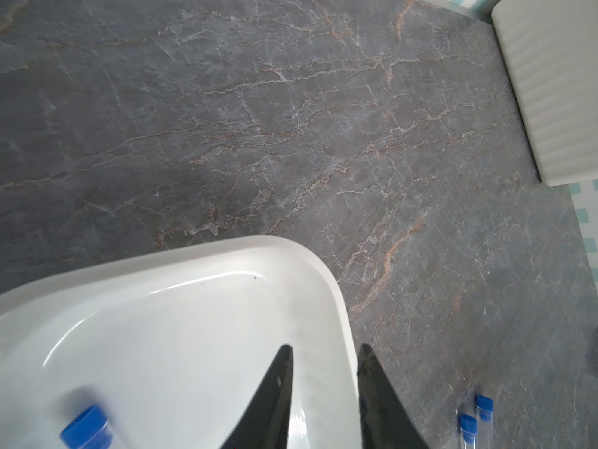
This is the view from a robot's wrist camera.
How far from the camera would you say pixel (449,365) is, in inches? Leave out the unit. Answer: 10.2
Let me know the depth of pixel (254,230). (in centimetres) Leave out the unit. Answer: 19.5
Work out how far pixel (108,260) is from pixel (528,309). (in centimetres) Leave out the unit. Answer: 48.7
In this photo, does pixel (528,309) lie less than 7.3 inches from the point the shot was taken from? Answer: No
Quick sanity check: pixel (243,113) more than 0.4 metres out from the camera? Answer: No
